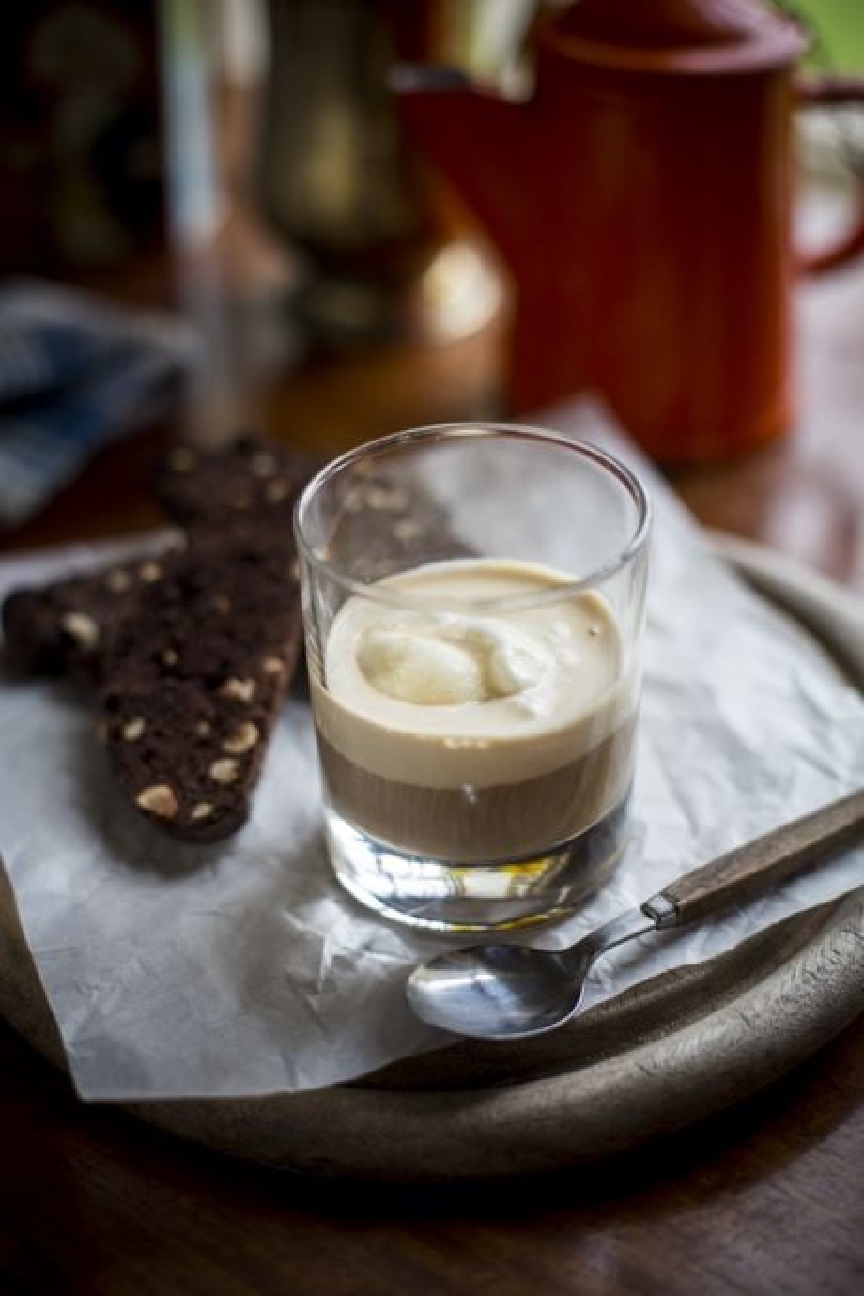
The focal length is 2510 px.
**Question:** If you measured from the camera, would the spot at (x=192, y=731) or the spot at (x=844, y=556) be closer?
**Answer:** spot at (x=192, y=731)

**Question:** Need depth of the glass tumbler at (x=476, y=669) from the camera. Give it in inches. Roughly is fine. Number only.
**Answer:** 18

**Question:** Where along the depth axis is the spot at (x=23, y=767), counting from the camera? Give it in inches. Roughly is fine. Number only.
**Answer:** 21

